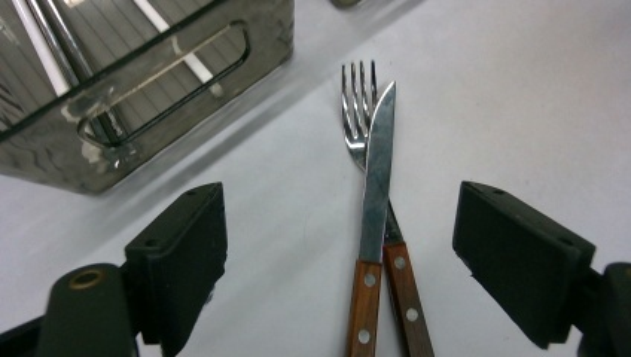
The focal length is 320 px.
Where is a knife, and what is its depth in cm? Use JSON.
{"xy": [366, 280], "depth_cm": 16.8}
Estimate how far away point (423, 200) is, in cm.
18.9
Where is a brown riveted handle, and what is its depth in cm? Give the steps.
Location: (404, 292)
Edge pixels: (393, 304), (419, 298)
Span in the image = sqrt((419 - 393)^2 + (304 - 298)^2) = 27 px
True span: about 1.4 cm
Depth = focal length * true span / span in the image = 320 * 1.4 / 27 = 16.6 cm
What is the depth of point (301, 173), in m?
0.189
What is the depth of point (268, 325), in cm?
16.9
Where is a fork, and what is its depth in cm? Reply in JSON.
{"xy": [357, 109], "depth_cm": 19.8}
